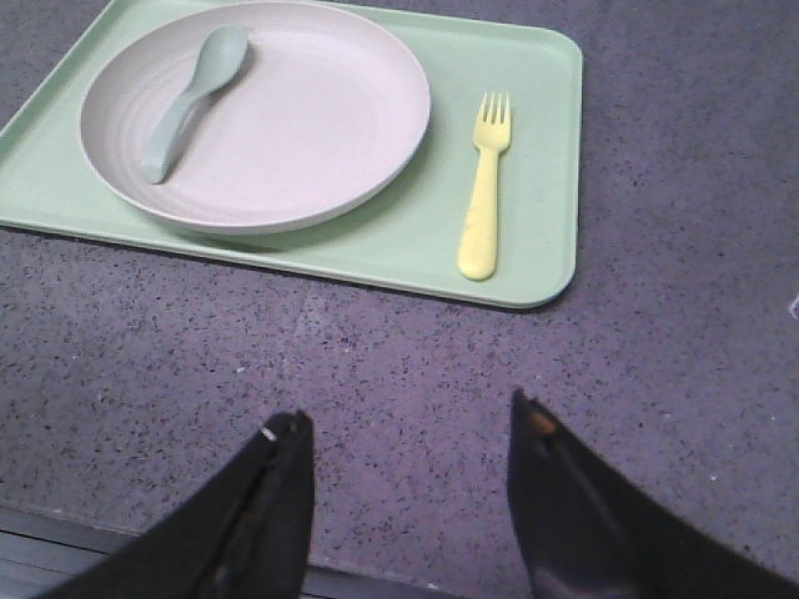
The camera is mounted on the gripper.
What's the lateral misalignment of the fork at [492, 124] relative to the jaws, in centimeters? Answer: Probably 6.1 cm to the right.
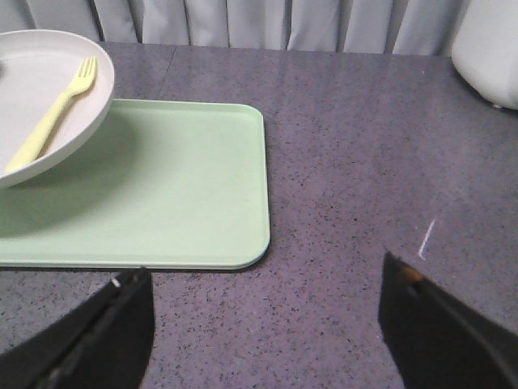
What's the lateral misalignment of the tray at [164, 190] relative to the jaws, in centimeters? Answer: Probably 9.9 cm to the left.
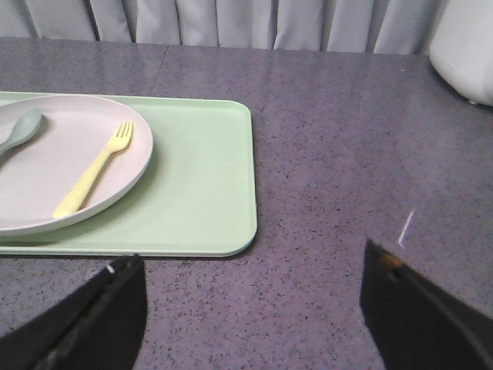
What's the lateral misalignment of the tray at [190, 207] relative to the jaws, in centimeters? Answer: Probably 5.9 cm to the left.
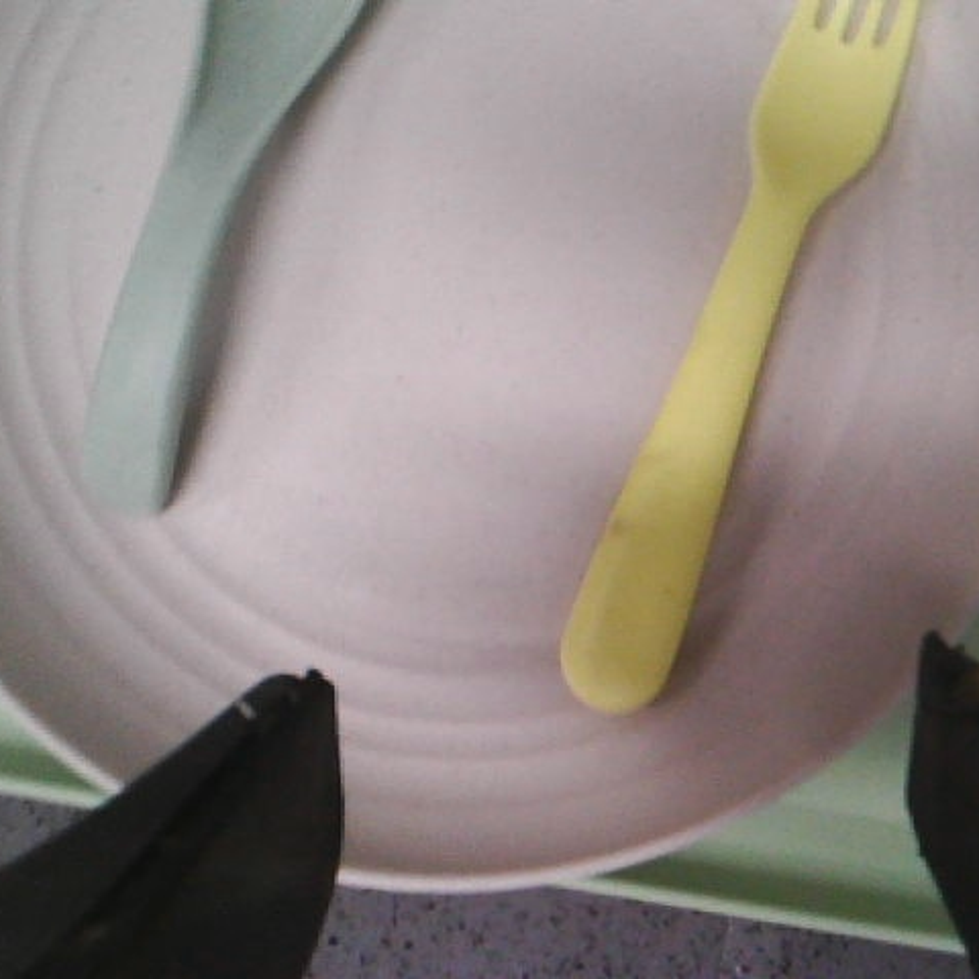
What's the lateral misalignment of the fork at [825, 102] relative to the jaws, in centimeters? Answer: Probably 4.0 cm to the right.
